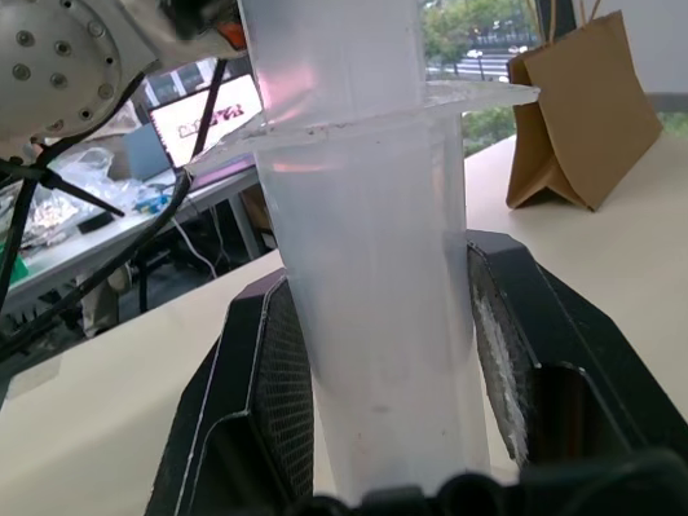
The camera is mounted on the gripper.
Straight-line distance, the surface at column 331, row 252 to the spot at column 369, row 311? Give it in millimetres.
12 mm
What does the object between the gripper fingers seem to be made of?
It seems to be made of translucent, cloudy white plastic.
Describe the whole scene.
Two black gripper fingers are on either side of a translucent, flanged plastic object above a pale tabletop, with part of a robot arm and black cables at the upper left. A brown paper bag stands on the table at the right, near a window with greenery outside. In the background on the left is a cluttered desk with a lit laptop screen and clear plastic packaging.
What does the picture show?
A black robot gripper holds a translucent, whitish tube-like object with a flange over a pale table, with a brown paper bag behind it.
